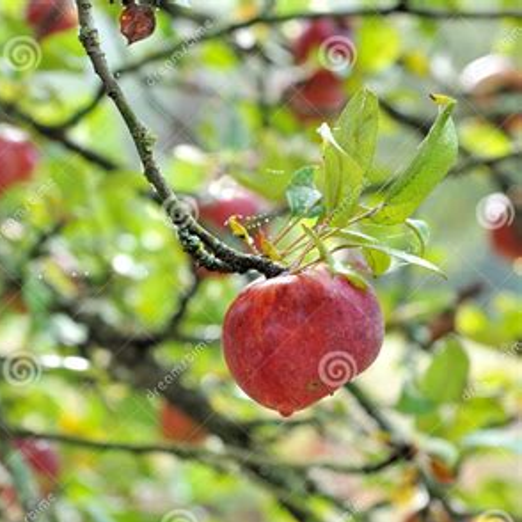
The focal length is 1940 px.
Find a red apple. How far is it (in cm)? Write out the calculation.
Location: (300, 338)
Opposite edges: (228, 364), (379, 308)
Size in the image = √((379 − 228)² + (364 − 308)²) = 161 px
Real size ≈ 7.0 cm
Distance = focal length × real size / size in the image = 1940 × 7.0 / 161 = 84.3 cm
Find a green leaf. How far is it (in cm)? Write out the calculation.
Location: (423, 169)
Opposite edges: (387, 224), (453, 100)
Size in the image = √((453 − 387)² + (224 − 100)²) = 140 px
Real size ≈ 5.9 cm
Distance = focal length × real size / size in the image = 1940 × 5.9 / 140 = 81.8 cm
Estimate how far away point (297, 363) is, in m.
0.854
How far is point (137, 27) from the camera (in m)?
0.810
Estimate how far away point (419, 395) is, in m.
1.195
